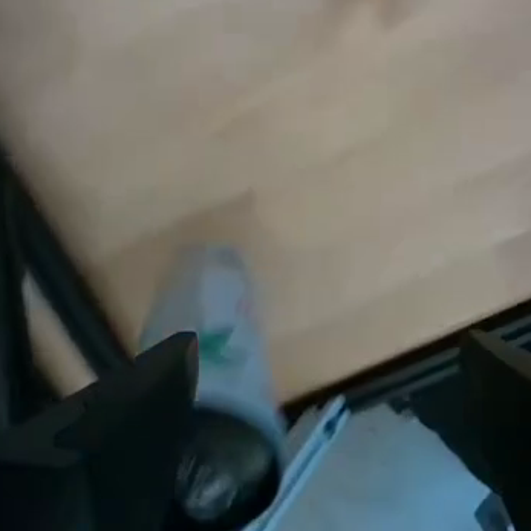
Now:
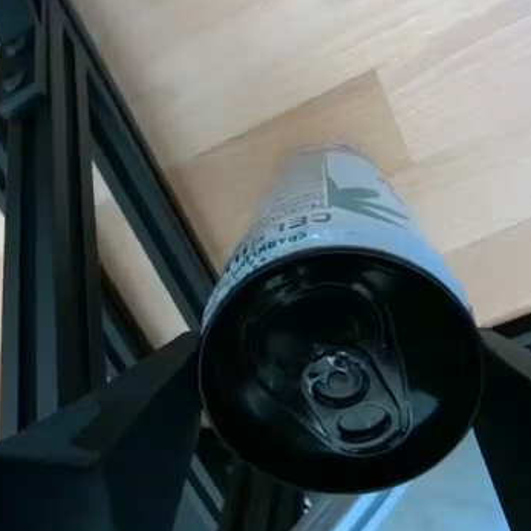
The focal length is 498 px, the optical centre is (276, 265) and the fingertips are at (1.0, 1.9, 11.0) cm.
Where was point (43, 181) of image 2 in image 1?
out of view
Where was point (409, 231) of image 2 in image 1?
[248, 368]
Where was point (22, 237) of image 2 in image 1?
out of view
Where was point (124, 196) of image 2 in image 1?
[49, 297]
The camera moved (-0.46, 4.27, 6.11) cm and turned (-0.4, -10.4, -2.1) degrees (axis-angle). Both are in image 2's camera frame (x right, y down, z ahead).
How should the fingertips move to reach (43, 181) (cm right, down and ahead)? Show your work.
In image 1: out of view, so can't triangulate
Depth by eye ≈ 16.0 cm
Right of the camera = (x - centre x) × depth / focal length = (43 - 276) × 16.0 / 498 = -7.5 cm
Down from the camera = (y - centre y) × depth / focal length = (181 - 265) × 16.0 / 498 = -2.7 cm
From the fingertips = (right, down, depth) - fingertips = (-7.5, -2.7, 16.0) - (1.0, 1.9, 11.0) = (-8.5, -4.6, 5.0) cm
Between the fingers? no
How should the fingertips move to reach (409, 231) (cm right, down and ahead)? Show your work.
In image 1: (248, 368)
Lens distortion: small
Corrected for the turn = (248, 368) rotated by (0.4, 10.4, 2.1) degrees = (335, 366)
Shift in y = 366 - 231 = 135 px
Pixels from centre = 366 - 265 = 101 px
Depth = (focal length × move down - pixels from centre × move ahead) / shift = (498 × 4.27 - 101 × 6.11) / 135 = (2126.46 - 617.11) / 135 = 1509.35 / 135 = 11.2 cm
Right of the camera = (x - centre x) × depth / focal length = (409 - 276) × 11.2 / 498 = 3.0 cm
Down from the camera = (y - centre y) × depth / focal length = (231 - 265) × 11.2 / 498 = -0.8 cm
From the fingertips = (right, down, depth) - fingertips = (3.0, -0.8, 11.2) - (1.0, 1.9, 11.0) = (2.0, -2.7, 0.2) cm
Between the fingers? no
